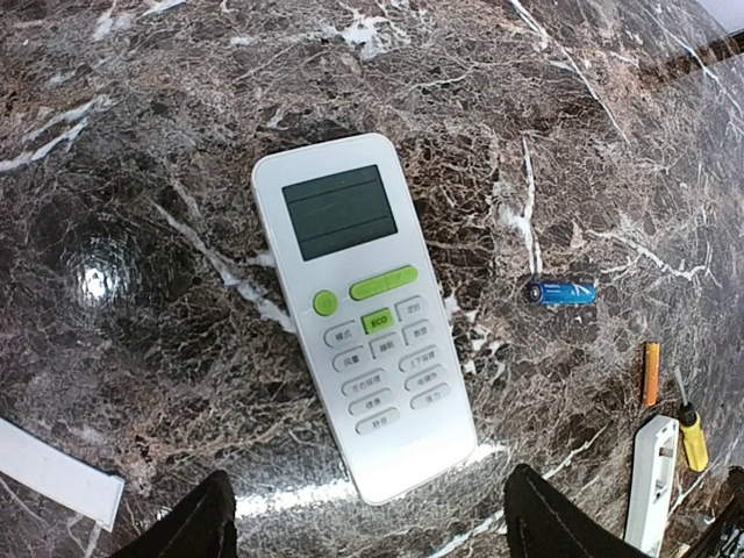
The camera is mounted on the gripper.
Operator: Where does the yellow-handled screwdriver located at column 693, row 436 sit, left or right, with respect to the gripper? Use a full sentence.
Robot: The side of the gripper that the yellow-handled screwdriver located at column 693, row 436 is on is the right.
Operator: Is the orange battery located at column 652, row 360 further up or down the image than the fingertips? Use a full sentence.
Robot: In the image, the orange battery located at column 652, row 360 appears further up.
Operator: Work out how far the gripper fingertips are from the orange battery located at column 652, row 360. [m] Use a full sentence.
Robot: The orange battery located at column 652, row 360 is located 0.224 m from the end effector's fingertips.
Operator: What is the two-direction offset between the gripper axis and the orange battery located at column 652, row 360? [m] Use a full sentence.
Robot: The sideways and vertical offset from the gripper's axis to the orange battery located at column 652, row 360 is 0.189 m to the right and 0.047 m down.
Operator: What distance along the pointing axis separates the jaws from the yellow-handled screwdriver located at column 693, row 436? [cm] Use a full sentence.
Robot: Moving straight along its axis, the tool tip reaches the level of the yellow-handled screwdriver located at column 693, row 436 after 9.9 cm.
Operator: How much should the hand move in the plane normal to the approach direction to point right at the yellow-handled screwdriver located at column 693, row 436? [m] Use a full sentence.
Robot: The in-plane displacement from the gripper axis to the yellow-handled screwdriver located at column 693, row 436 amounts to 0.269 m to the right and 0.124 m down.
